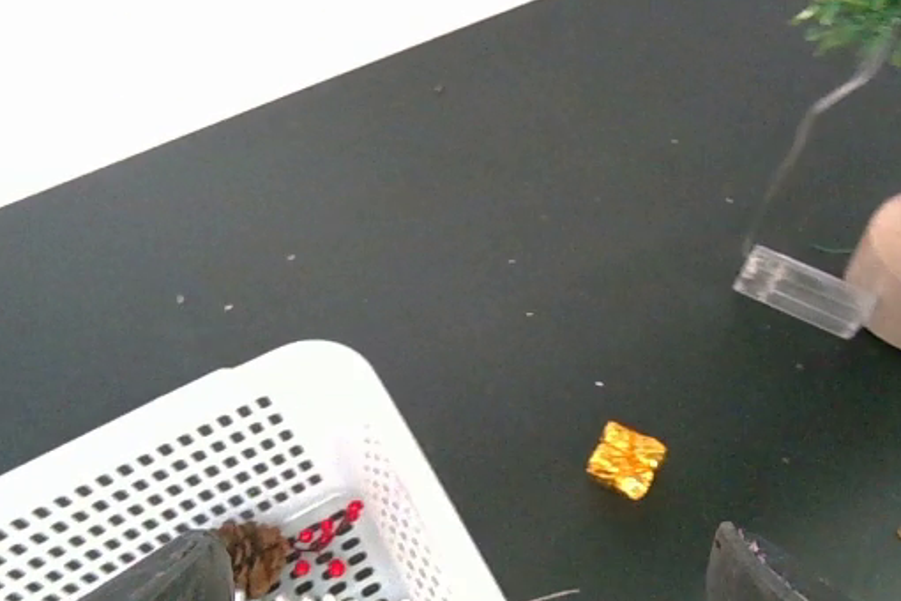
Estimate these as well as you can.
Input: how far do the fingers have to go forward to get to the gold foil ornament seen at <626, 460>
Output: ~231 mm
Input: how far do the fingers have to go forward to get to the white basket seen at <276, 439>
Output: ~228 mm
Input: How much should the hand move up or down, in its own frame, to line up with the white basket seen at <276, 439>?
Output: down: 137 mm
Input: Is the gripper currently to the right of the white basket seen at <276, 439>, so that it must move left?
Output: yes
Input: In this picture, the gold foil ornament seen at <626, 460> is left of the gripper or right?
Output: right
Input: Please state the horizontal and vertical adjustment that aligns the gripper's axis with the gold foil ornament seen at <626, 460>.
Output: right: 80 mm and down: 151 mm
